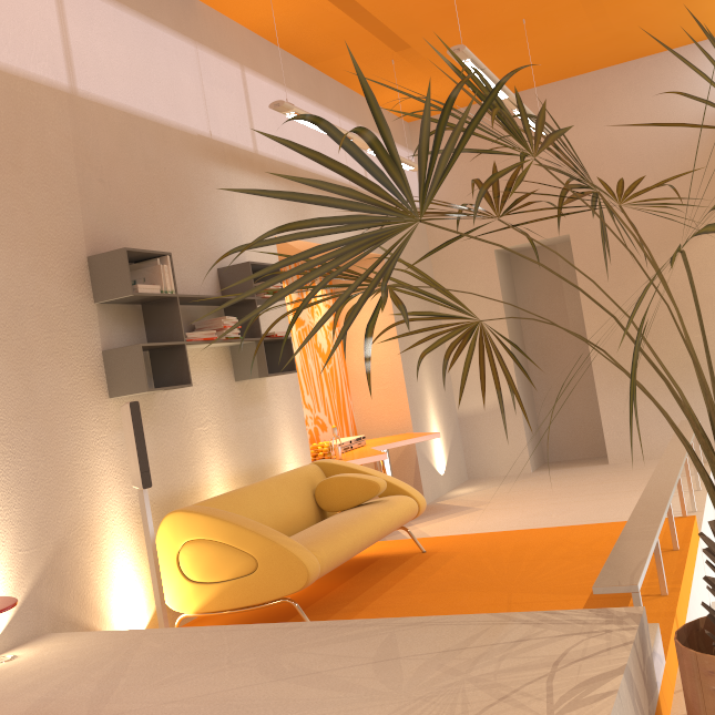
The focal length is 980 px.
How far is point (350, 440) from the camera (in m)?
9.095
